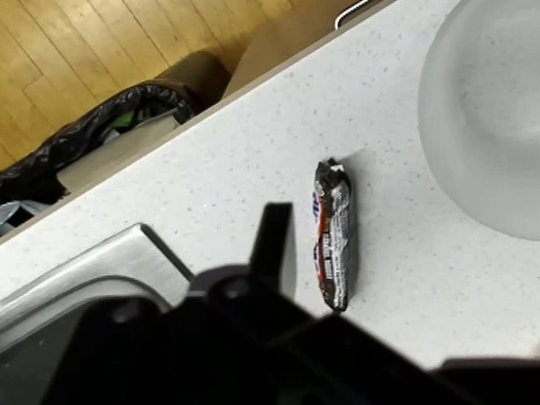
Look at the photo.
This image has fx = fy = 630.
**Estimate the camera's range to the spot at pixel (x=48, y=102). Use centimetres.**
The camera depth at the spot at pixel (x=48, y=102) is 142.1 cm.

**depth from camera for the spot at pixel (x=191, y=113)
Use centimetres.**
Along the camera's viewing axis, the spot at pixel (x=191, y=113) is 85.7 cm out.

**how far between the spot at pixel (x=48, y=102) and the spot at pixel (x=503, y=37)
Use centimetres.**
The segment joining the spot at pixel (x=48, y=102) and the spot at pixel (x=503, y=37) has a length of 118.4 cm.

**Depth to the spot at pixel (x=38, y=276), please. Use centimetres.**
The spot at pixel (x=38, y=276) has a depth from the camera of 55.2 cm.

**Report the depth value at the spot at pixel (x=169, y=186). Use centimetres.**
The estimated depth of the spot at pixel (x=169, y=186) from the camera is 51.4 cm.

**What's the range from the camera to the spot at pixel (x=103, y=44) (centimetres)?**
The camera depth at the spot at pixel (x=103, y=44) is 135.3 cm.

